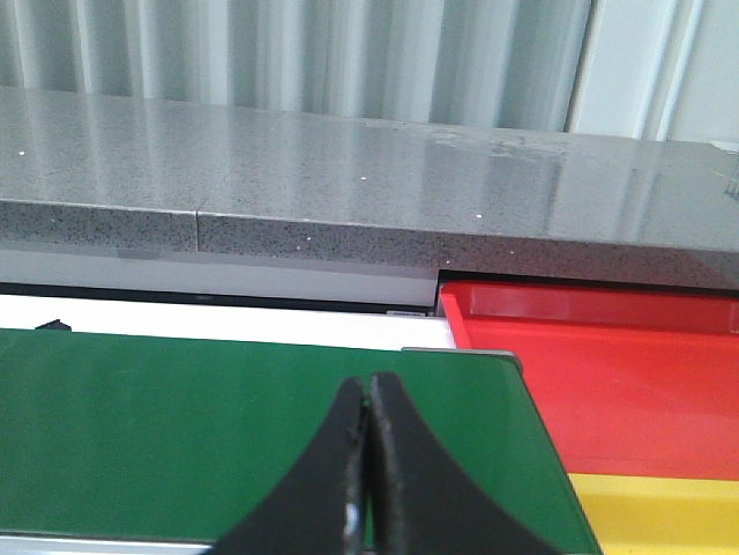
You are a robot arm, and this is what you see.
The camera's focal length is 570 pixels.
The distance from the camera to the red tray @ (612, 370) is fifty centimetres.
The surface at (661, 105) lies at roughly one hundred three centimetres from the camera.
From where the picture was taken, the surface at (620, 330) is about fifty-six centimetres away.
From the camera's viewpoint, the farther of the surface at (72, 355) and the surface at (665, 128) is the surface at (665, 128).
